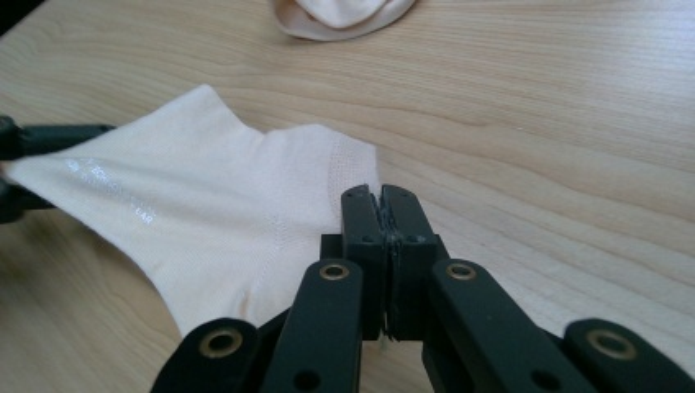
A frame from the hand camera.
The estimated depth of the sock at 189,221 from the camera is 10.4 cm.
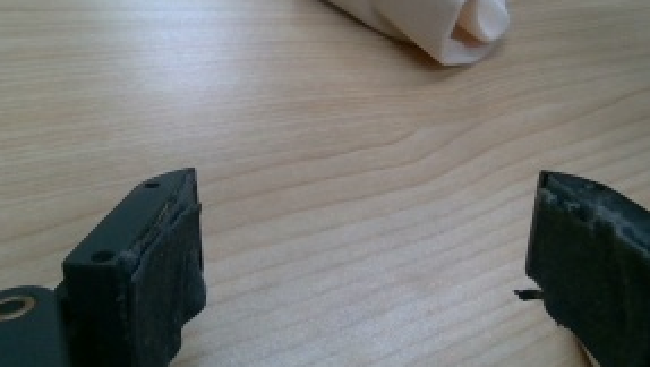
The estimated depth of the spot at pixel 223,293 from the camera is 12.3 cm.
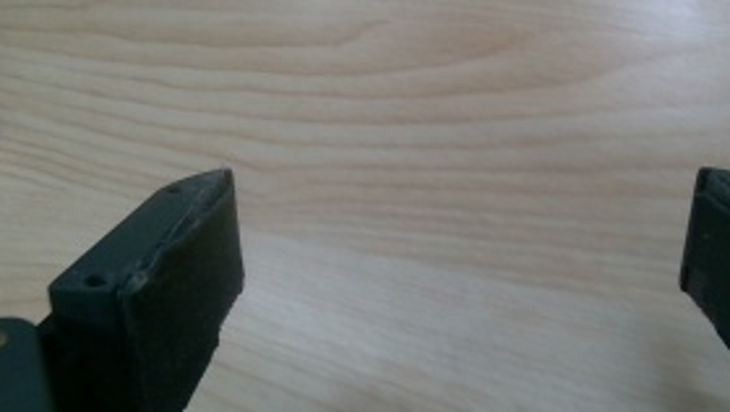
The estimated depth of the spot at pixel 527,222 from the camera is 13.4 cm.
